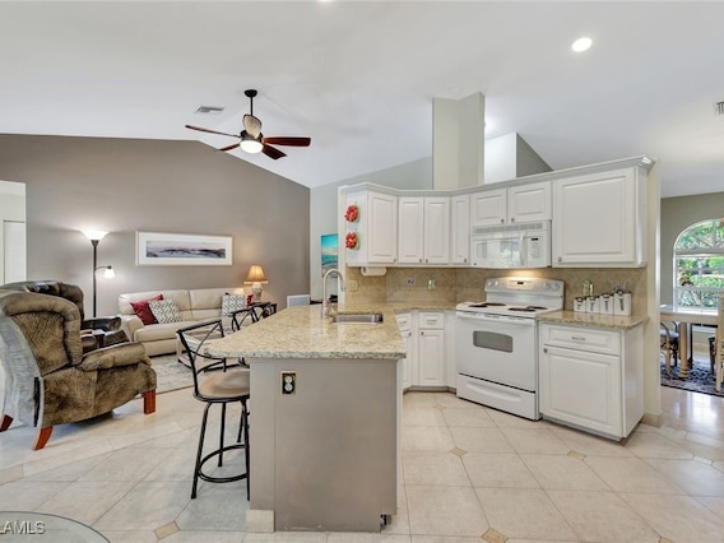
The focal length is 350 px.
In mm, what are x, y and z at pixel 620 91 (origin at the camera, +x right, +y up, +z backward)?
(2536, 1770, -3443)

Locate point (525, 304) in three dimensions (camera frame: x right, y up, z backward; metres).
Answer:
(1.62, -0.32, -3.47)

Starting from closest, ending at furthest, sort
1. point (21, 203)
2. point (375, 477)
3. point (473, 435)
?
point (375, 477) → point (473, 435) → point (21, 203)

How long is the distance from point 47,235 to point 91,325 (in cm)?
205

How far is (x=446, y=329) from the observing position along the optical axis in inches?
140

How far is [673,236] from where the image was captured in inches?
264

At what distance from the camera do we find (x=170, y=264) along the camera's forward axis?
19.5ft

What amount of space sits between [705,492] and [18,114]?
708cm

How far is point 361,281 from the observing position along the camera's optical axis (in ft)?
12.7

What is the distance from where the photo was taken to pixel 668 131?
4183mm

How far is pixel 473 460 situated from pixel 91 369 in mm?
2934

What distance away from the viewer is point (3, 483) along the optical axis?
2.15 m

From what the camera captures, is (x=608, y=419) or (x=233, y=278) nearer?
(x=608, y=419)

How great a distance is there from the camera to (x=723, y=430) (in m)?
2.77

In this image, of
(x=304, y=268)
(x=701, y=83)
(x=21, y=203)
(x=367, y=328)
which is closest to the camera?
(x=367, y=328)

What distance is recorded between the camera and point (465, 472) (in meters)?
2.21

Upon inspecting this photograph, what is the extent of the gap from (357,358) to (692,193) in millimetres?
7995

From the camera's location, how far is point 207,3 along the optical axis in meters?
2.46

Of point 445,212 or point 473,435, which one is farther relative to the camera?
point 445,212

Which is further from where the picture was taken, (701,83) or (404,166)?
(404,166)

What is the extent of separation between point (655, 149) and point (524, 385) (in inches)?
161

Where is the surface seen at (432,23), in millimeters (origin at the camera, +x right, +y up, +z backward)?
(538, 1880, -2672)

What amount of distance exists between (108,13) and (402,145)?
142 inches
